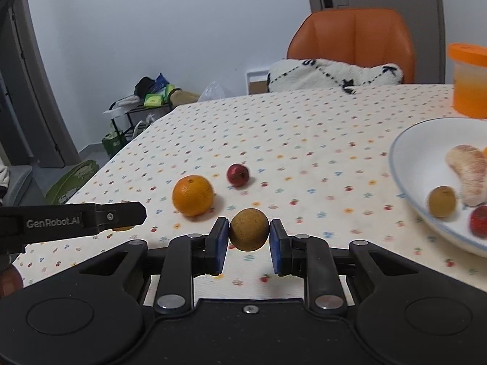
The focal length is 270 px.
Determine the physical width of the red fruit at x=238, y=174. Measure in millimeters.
24
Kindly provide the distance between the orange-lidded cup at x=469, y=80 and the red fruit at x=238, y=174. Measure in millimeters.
366
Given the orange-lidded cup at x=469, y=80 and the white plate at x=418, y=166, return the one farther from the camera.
orange-lidded cup
